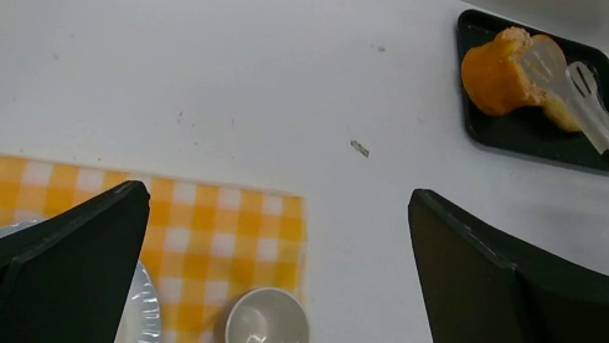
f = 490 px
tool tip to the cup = 383 millimetres
